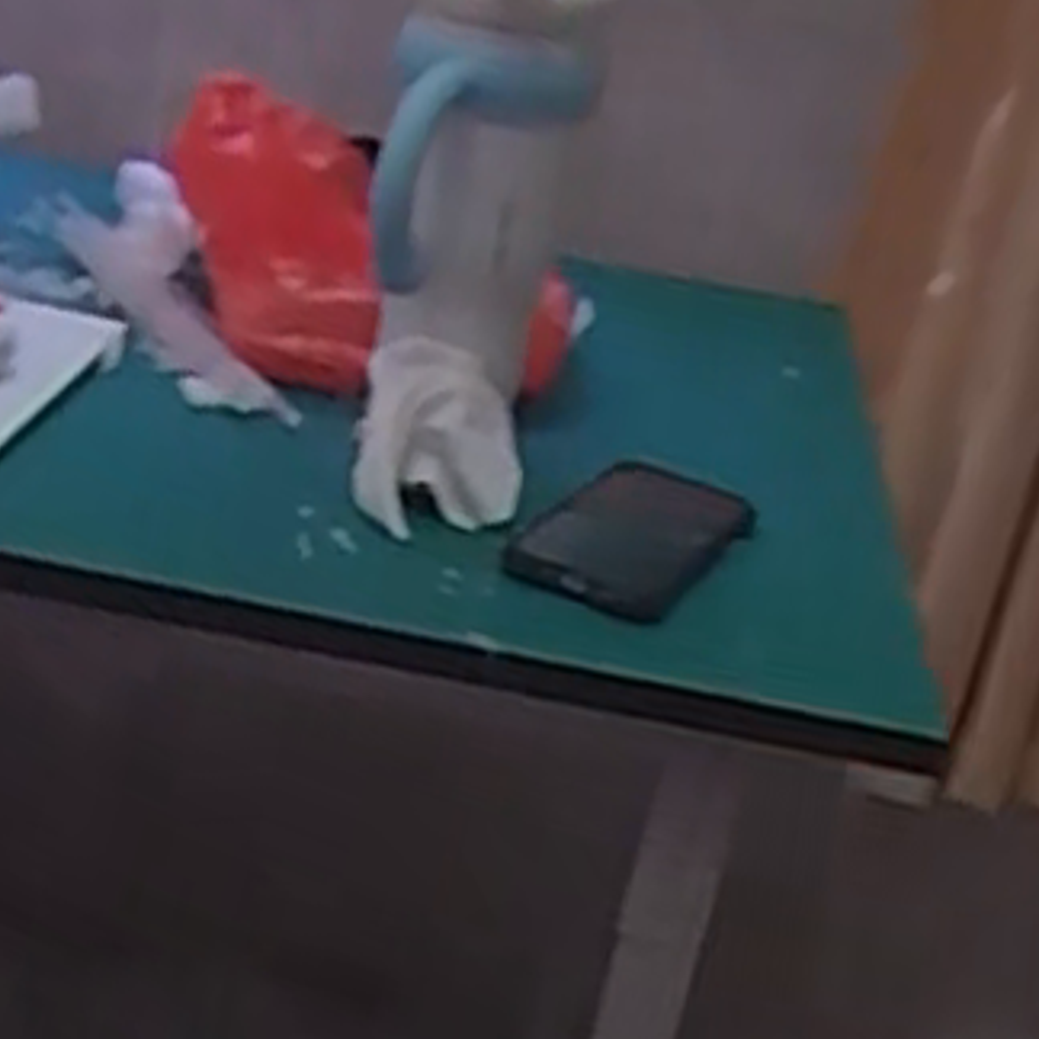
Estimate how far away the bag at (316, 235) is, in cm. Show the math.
Edges: (168, 141), (544, 390)
Real size ≈ 25.0 cm
Apparent size = √((544 − 168)² + (390 − 141)²) = 451 px
Focal length ≈ 2000 px
Distance from the camera = focal length × real size / apparent size = 2000 × 25.0 / 451 = 110.9 cm
